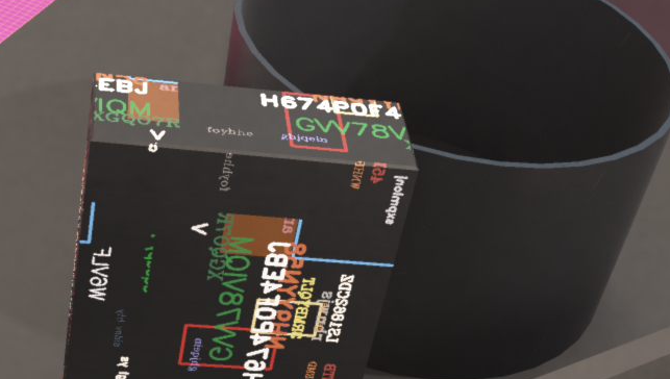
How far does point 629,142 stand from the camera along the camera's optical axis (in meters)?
0.665

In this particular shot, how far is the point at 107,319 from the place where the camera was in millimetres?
421

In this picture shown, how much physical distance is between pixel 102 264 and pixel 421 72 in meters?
0.358

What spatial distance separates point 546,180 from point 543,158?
184mm

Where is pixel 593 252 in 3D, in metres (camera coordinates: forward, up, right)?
(0.594, -0.027, 0.109)

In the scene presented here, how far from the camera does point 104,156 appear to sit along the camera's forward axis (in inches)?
15.23

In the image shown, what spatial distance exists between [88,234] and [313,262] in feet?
0.219

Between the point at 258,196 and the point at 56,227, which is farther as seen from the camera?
the point at 56,227

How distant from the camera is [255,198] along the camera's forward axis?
0.401 m

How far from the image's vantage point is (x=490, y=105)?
2.420 feet

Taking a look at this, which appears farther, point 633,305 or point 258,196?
point 633,305

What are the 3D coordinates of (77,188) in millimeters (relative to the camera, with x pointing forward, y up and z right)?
(669, 0, -123)

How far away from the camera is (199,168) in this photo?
39.3 cm

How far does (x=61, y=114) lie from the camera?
71.9 centimetres

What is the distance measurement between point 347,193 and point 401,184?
1.6cm

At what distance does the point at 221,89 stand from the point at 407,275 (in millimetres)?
179

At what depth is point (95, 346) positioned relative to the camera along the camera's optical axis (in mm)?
427

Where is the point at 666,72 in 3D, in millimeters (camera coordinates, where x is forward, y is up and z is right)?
(633, 53, 149)

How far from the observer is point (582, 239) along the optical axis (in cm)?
58.1

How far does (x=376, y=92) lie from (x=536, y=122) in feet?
0.279
